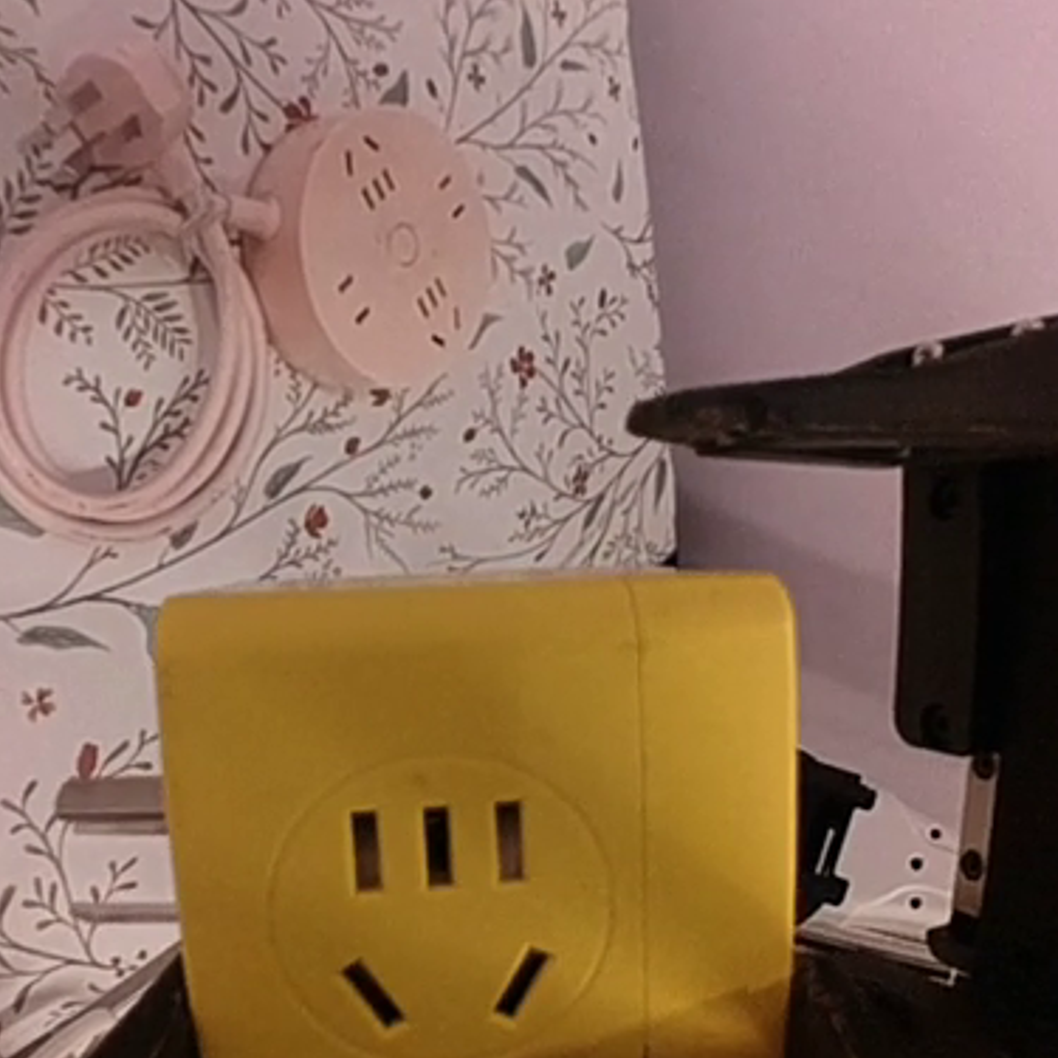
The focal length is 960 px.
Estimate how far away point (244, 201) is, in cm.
27.5
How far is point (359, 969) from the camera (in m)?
0.078
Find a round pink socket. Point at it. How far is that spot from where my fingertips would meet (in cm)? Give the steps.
Where the fingertips would meet: at (503, 1013), depth: about 9.3 cm
Round pink socket: at (387, 249), depth: about 31.6 cm
Ahead = object depth - fingertip depth = 31.6 - 9.3 = 22.3 cm
Right of the fingertips: about -3.8 cm
Down from the fingertips: about -14.3 cm
Total distance = sqrt(ahead^2 + right^2 + down^2) = sqrt(22.3^2 + (-3.8)^2 + (-14.3)^2) = 26.8 cm
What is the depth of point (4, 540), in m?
0.239
